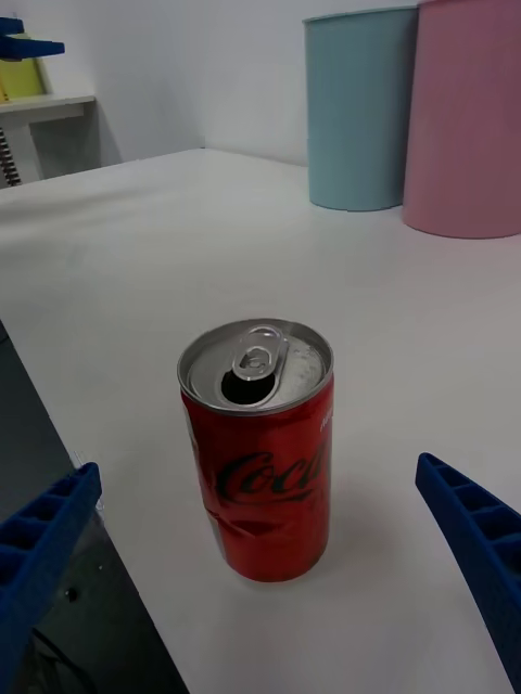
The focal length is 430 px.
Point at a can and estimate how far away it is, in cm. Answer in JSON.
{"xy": [261, 455], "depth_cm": 13.2}
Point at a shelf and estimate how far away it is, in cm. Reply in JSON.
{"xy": [42, 103], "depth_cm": 148.1}
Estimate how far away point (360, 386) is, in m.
0.285
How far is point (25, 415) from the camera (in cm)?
134.7
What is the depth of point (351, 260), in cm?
45.3
